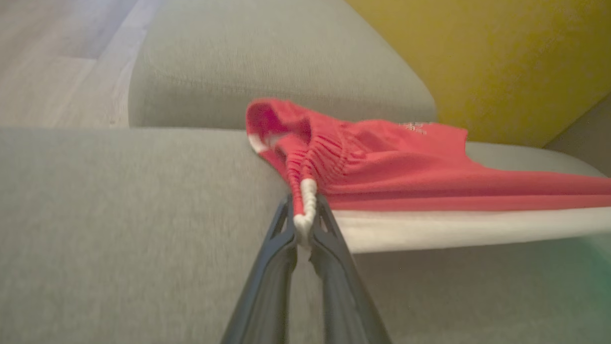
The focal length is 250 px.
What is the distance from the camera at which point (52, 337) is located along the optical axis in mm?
102

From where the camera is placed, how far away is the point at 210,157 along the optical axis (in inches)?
7.56

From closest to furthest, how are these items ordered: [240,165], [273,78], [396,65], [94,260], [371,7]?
[94,260] < [240,165] < [273,78] < [396,65] < [371,7]

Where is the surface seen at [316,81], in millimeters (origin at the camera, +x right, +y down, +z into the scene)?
(18, -150, 399)

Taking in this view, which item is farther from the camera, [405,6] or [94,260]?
[405,6]

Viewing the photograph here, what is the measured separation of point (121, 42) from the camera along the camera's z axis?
859 millimetres

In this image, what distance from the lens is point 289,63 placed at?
0.397m

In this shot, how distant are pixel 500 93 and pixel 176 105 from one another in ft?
1.761

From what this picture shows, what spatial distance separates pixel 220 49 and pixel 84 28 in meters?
0.943

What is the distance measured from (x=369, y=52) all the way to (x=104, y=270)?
525 millimetres

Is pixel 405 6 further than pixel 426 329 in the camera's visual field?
Yes

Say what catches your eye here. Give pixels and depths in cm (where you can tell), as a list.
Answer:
- grey sofa seat (106,229): 13.8 cm
- red garment (392,168)

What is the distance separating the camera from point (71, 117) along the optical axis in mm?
614

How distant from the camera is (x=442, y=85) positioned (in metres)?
0.512

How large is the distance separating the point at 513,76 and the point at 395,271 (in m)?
0.433

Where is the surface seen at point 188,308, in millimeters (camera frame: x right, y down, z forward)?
(-59, 69, 123)

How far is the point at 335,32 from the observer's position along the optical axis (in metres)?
0.518

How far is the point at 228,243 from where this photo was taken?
15.0 cm
